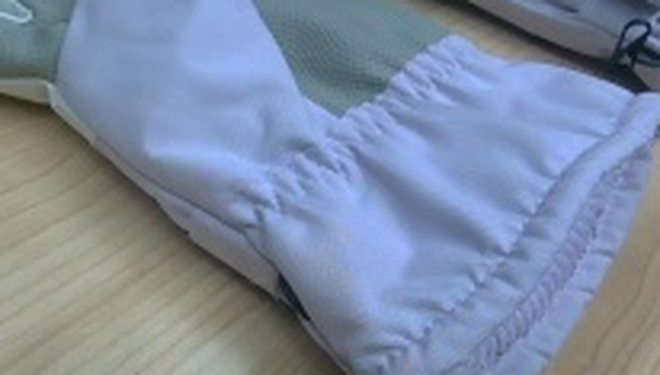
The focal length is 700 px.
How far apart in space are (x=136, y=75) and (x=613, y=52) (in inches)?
7.06

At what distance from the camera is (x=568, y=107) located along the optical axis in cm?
16.9

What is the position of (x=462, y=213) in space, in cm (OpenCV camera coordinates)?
(2.7, 0.5, 14.6)

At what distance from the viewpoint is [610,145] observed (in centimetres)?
15.4

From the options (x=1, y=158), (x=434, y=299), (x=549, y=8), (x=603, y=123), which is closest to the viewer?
(x=434, y=299)

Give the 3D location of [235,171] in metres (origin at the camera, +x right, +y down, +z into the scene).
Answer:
(-0.022, -0.004, 0.162)

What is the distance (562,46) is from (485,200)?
6.71 inches

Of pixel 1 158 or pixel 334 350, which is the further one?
pixel 1 158

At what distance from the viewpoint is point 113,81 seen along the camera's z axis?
7.04 inches

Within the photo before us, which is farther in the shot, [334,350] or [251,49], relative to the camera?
[251,49]

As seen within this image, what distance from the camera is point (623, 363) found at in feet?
0.557

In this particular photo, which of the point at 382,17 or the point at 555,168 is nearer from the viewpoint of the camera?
the point at 555,168

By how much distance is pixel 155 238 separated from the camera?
6.99 inches

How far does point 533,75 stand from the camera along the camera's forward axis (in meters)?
0.182

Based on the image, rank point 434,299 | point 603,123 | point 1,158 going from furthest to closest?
point 1,158 → point 603,123 → point 434,299

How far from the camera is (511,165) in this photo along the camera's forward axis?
0.503ft

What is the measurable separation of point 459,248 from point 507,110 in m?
0.044

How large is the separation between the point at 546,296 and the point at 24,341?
11.2 centimetres

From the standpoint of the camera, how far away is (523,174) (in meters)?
0.151

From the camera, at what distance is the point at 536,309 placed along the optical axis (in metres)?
0.148

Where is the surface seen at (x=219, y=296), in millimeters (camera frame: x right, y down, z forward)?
(-27, 26, 167)

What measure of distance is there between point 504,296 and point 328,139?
0.055 metres

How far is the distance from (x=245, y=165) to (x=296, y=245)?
29 mm
